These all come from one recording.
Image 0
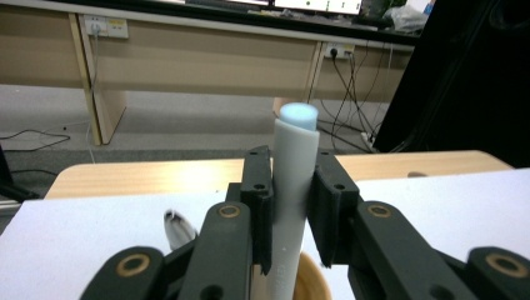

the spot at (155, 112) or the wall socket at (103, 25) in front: the wall socket at (103, 25)
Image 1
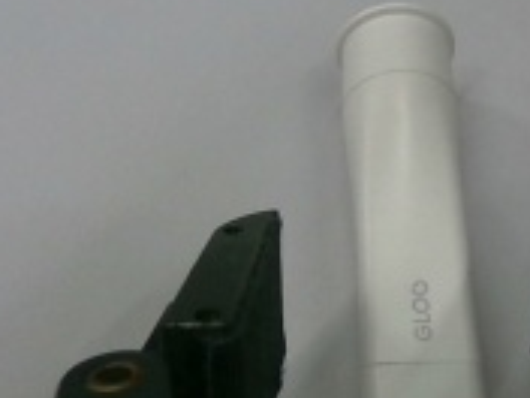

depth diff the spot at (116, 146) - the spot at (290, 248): 23 millimetres
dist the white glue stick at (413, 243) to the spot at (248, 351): 48 millimetres
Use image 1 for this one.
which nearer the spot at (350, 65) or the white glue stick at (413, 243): the white glue stick at (413, 243)
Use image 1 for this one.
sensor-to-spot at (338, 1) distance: 182 millimetres
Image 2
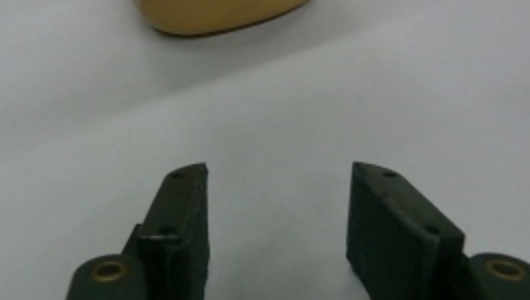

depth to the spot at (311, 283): 119 millimetres
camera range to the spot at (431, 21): 178 millimetres
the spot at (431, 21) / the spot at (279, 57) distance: 63 millimetres
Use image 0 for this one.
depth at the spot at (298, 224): 95 millimetres
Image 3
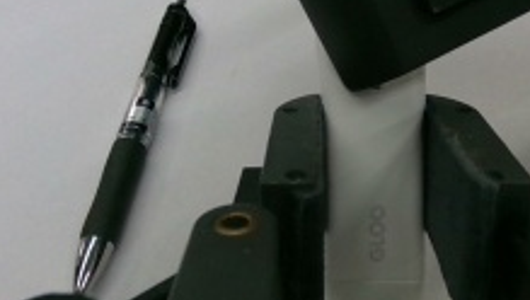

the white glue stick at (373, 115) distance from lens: 91 millimetres
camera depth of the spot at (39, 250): 180 millimetres
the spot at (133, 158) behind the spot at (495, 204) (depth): 118 millimetres
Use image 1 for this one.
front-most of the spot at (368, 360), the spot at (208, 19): the spot at (368, 360)
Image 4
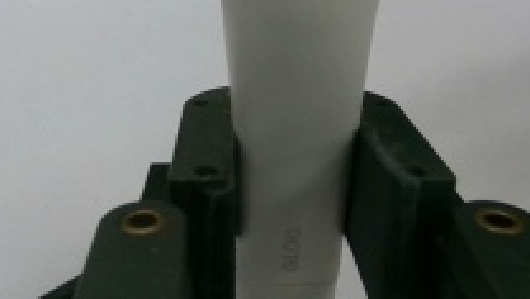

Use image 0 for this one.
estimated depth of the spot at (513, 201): 404 millimetres
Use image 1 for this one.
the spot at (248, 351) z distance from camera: 76 millimetres
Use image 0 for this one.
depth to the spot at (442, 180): 428 millimetres
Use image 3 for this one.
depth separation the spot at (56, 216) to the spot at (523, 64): 29 millimetres
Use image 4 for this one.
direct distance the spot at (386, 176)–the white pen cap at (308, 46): 19 millimetres
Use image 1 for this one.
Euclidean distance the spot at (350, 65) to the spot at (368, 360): 68 millimetres
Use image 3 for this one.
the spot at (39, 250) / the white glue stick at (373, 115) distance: 132 millimetres
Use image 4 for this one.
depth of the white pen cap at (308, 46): 68 millimetres
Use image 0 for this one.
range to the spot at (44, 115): 1707 millimetres
